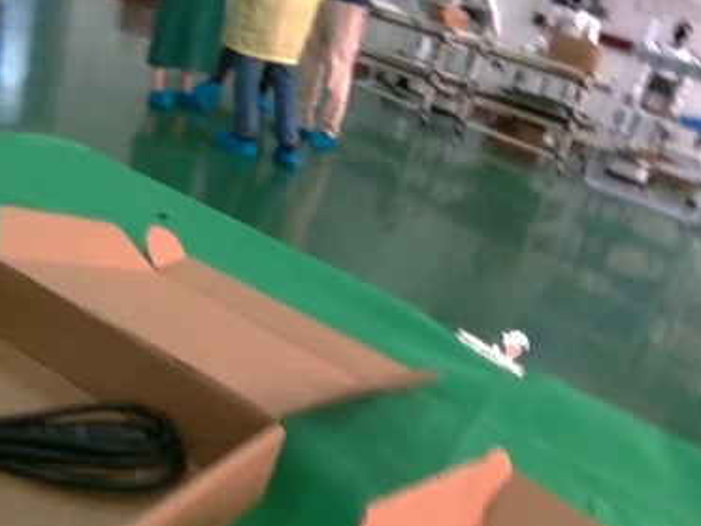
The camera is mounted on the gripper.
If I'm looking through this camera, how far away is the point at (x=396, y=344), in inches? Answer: About 25.3 in from the camera.
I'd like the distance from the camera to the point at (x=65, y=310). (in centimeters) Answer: Approximately 46.8 cm.
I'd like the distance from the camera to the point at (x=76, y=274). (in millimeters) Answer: Estimated at 542 mm.
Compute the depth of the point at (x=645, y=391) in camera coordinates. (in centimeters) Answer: 225.7 cm or so.
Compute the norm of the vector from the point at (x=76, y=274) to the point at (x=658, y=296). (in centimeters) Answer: approx 301.3 cm
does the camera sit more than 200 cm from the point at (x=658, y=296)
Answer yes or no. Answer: yes
